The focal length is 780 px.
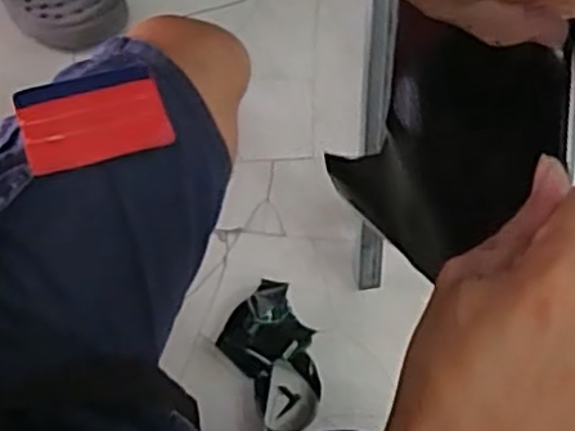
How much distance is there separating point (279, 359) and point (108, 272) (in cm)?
32.5

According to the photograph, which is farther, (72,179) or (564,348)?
(72,179)

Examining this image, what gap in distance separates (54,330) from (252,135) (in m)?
0.439

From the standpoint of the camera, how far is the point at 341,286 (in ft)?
2.801

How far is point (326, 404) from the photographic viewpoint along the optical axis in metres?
0.814

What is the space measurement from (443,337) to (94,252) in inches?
13.43

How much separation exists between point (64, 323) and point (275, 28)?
1.814 feet

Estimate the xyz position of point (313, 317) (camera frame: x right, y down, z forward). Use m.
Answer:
(0.027, 0.110, 0.843)

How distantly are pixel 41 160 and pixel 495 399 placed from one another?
1.257 ft

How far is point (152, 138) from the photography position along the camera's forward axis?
54.9cm

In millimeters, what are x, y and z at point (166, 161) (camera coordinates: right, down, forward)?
(-86, -38, 552)

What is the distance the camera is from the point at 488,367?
0.241 m

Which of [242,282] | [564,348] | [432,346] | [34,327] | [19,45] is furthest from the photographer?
[19,45]

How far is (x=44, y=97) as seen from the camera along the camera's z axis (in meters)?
0.553

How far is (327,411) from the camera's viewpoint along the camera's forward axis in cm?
81.2

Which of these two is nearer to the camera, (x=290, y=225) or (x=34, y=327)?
(x=34, y=327)

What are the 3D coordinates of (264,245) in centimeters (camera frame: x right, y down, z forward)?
(-2.6, 3.3, 87.5)

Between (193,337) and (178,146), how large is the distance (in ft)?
1.113

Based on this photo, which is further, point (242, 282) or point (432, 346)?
point (242, 282)

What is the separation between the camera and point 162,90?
571 millimetres

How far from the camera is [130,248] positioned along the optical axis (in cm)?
55.0

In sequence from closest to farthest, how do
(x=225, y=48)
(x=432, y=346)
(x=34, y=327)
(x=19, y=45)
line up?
(x=432, y=346), (x=34, y=327), (x=225, y=48), (x=19, y=45)

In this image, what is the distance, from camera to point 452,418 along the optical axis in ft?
0.808
